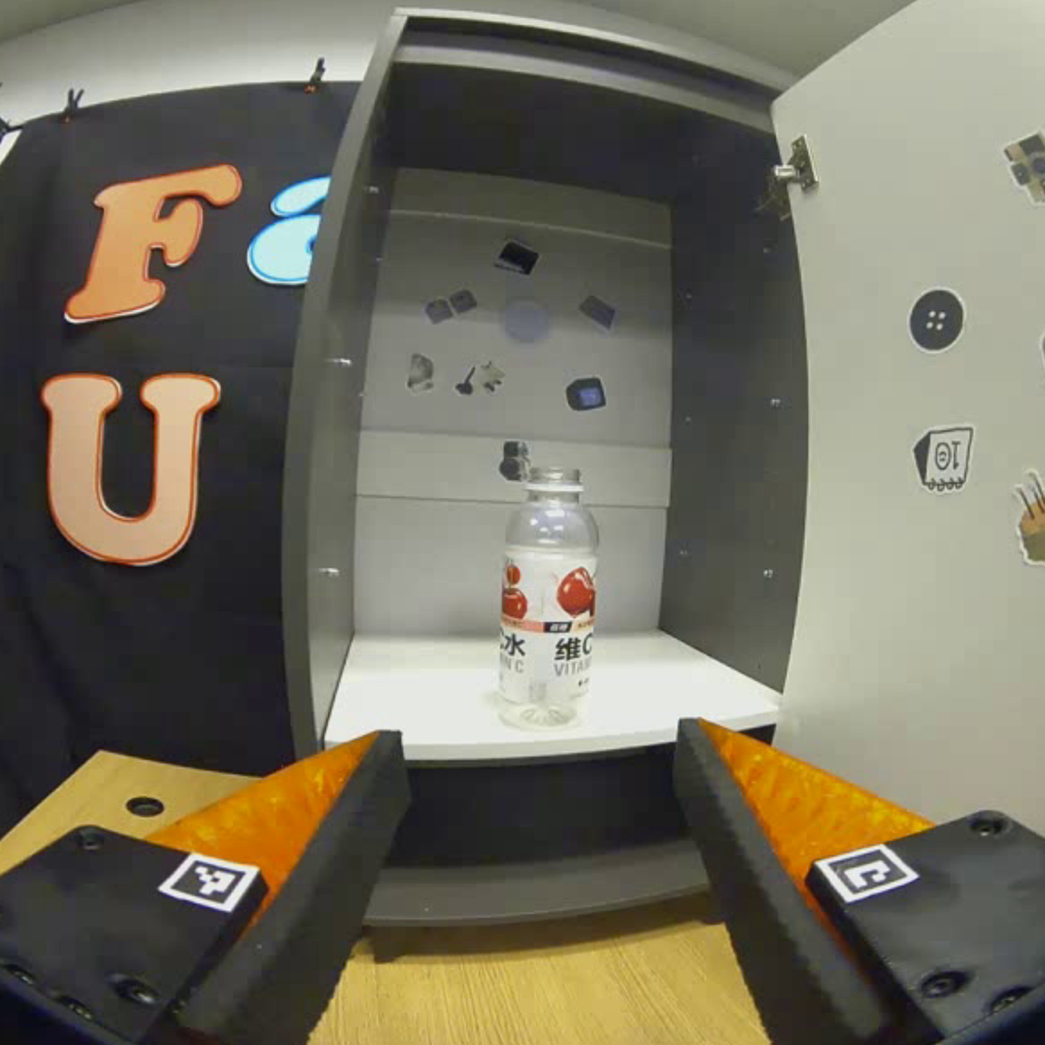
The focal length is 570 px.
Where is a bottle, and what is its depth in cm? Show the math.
Pixel: (554, 527)
Endpoints: (503, 596), (594, 600)
Span in pixels = sqrt((594 - 503)^2 + (600 - 596)^2) = 91 px
Physical span ≈ 6.0 cm
Distance = focal length * physical span / span in pixels = 570 * 6.0 / 91 = 37.6 cm
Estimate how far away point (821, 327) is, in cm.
37.9
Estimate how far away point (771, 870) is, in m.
0.071
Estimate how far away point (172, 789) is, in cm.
58.4
